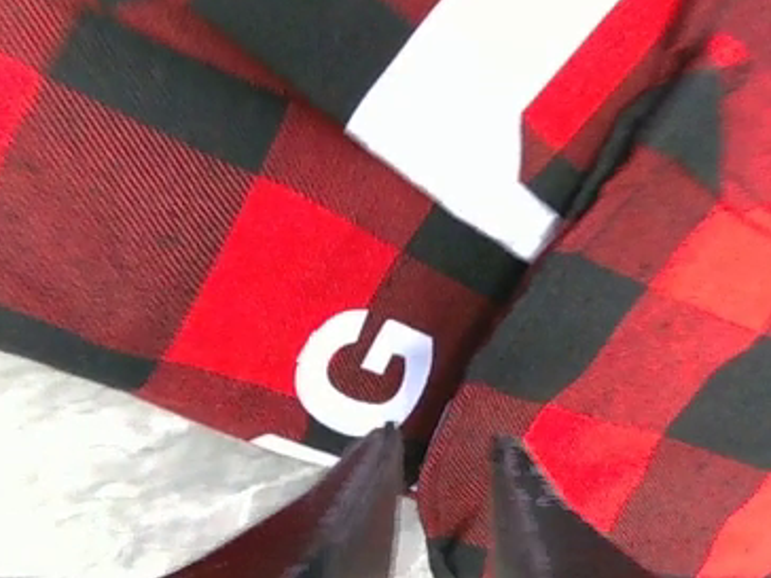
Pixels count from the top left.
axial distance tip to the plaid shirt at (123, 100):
3.9 cm
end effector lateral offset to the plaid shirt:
5.4 cm left
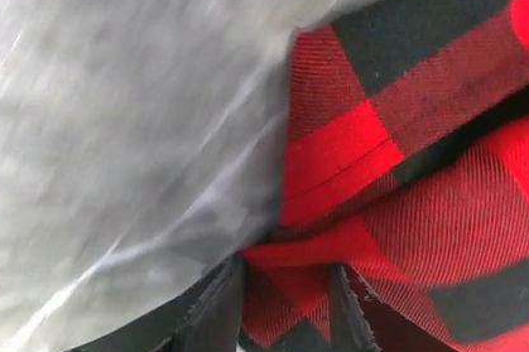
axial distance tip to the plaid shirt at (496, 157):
1.1 cm
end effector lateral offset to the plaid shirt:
5.6 cm right
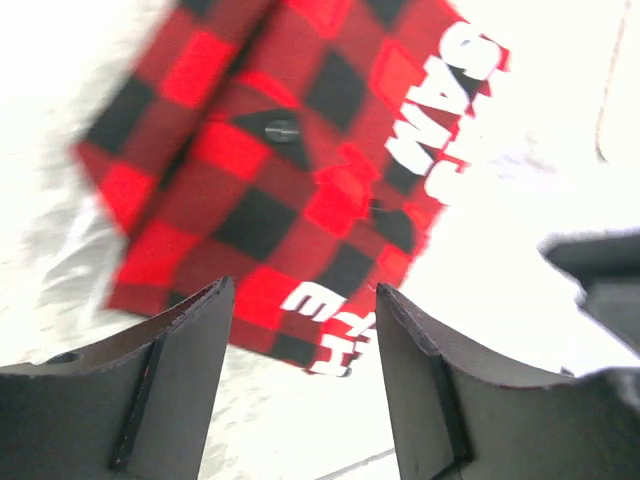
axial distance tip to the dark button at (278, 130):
9.7 cm
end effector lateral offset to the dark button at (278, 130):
1.7 cm left
